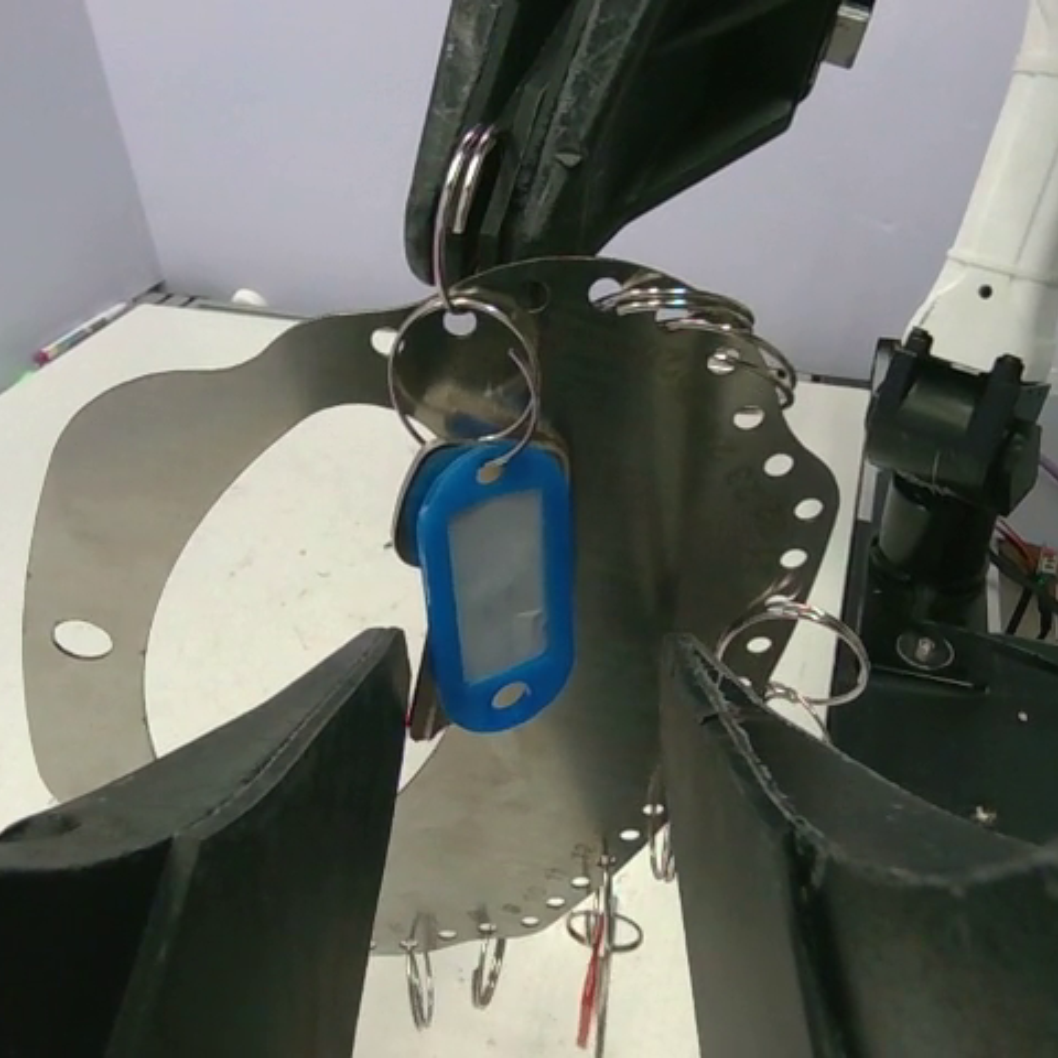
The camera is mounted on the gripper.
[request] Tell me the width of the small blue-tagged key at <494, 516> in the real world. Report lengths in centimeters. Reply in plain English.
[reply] Width-wise, the small blue-tagged key at <494, 516> comes in at 2.0 centimetres.
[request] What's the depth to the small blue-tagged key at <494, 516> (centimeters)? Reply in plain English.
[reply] Judging by eye, the small blue-tagged key at <494, 516> is 12.1 centimetres from the camera.
